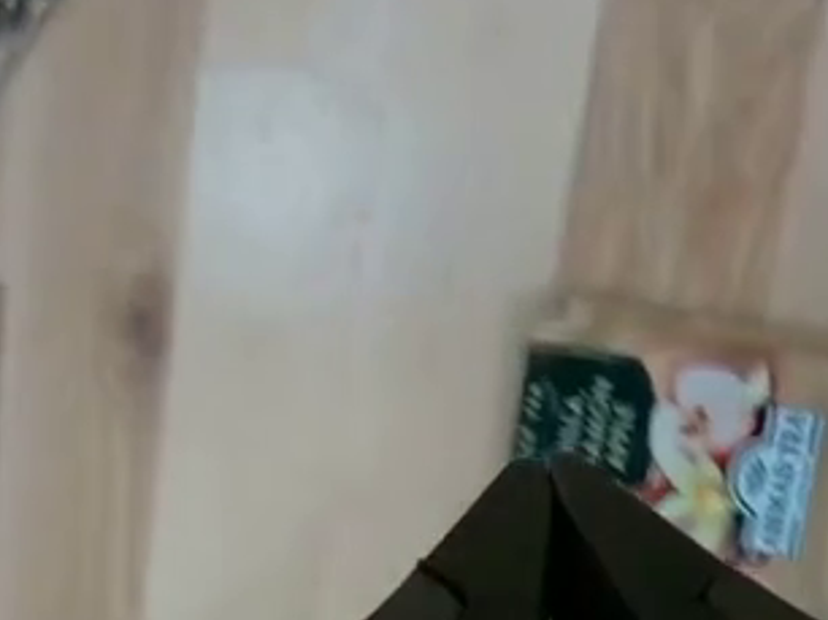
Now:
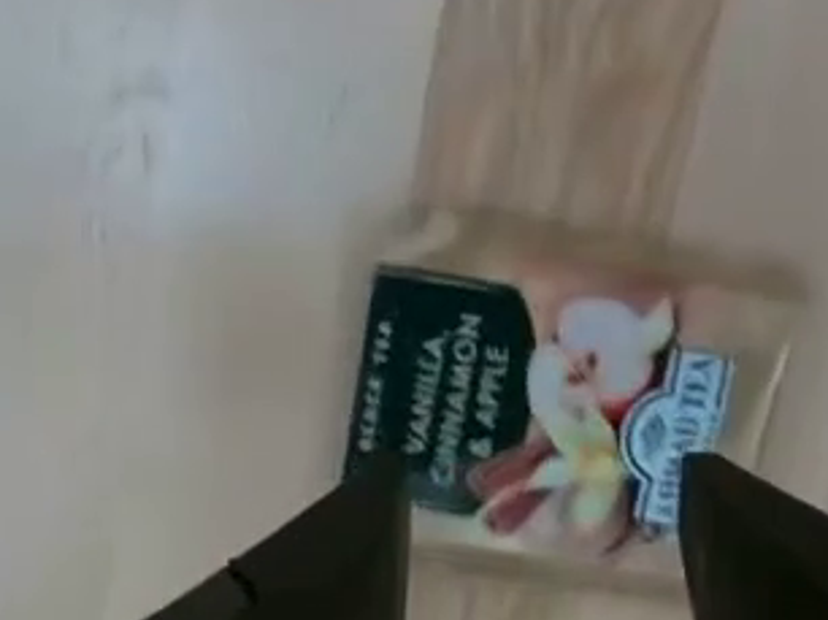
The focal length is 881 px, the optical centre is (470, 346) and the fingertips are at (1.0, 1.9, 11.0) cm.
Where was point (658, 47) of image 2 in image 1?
[749, 169]
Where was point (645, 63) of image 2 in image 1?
[739, 182]
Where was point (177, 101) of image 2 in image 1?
[376, 222]
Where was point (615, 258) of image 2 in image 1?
[720, 334]
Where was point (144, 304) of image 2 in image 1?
[354, 371]
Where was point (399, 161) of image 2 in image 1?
[545, 260]
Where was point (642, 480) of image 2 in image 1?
[747, 514]
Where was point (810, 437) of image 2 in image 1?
out of view
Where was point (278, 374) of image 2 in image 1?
[454, 425]
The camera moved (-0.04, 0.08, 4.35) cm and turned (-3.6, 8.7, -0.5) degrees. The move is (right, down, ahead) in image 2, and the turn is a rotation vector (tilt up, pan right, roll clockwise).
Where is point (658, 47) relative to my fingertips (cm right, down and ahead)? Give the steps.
Same point in image 1: (749, 169)
Lens distortion: small
Without the rotation = (749, 169) rotated by (3.6, -8.7, 0.5) degrees = (612, 120)
Parallax in y = 120 - 47 = 73 px
Pixels from centre = 120 - 346 = -226 px
Depth = (focal length * move down - pixels from centre * move ahead) / parallax = (881 * 0.08 - (-226) * 4.35) / 73 = (70.48 - (-983.1)) / 73 = 1053.58 / 73 = 14.4 cm
Right of the camera = (x - centre x) * depth / focal length = (658 - 470) * 14.4 / 881 = 3.1 cm
Down from the camera = (y - centre y) * depth / focal length = (47 - 346) * 14.4 / 881 = -4.9 cm
Offset = (right, down, depth) - fingertips = (3.1, -4.9, 14.4) - (1.0, 1.9, 11.0) = (2.1, -6.8, 3.4) cm
Between the fingers? no
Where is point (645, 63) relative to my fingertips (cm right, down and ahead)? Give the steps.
Same point in image 1: (739, 182)
Lens distortion: small
Without the rotation = (739, 182) rotated by (3.6, -8.7, 0.5) degrees = (602, 132)
Parallax in y = 132 - 63 = 69 px
Pixels from centre = 132 - 346 = -214 px
Depth = (focal length * move down - pixels from centre * move ahead) / parallax = (881 * 0.08 - (-214) * 4.35) / 69 = (70.48 - (-930.9)) / 69 = 1001.38 / 69 = 14.5 cm
Right of the camera = (x - centre x) * depth / focal length = (645 - 470) * 14.5 / 881 = 2.9 cm
Down from the camera = (y - centre y) * depth / focal length = (63 - 346) * 14.5 / 881 = -4.7 cm
Offset = (right, down, depth) - fingertips = (2.9, -4.7, 14.5) - (1.0, 1.9, 11.0) = (1.9, -6.6, 3.5) cm
Between the fingers? no
